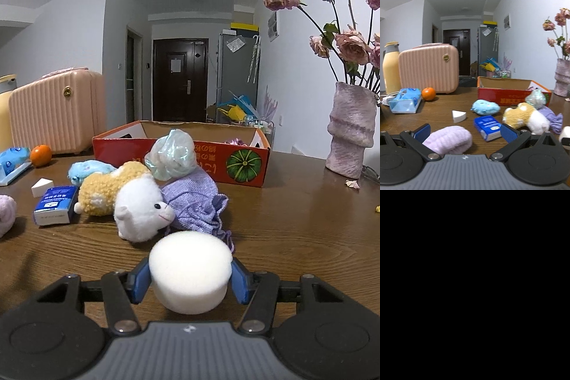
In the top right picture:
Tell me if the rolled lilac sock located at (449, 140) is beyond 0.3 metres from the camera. No.
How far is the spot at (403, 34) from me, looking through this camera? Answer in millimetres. Roughly 2066 millimetres.
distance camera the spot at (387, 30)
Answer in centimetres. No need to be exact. 191 centimetres.
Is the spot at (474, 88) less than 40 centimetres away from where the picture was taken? No.
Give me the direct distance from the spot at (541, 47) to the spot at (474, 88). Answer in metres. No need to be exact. That's roughly 1.04 metres.
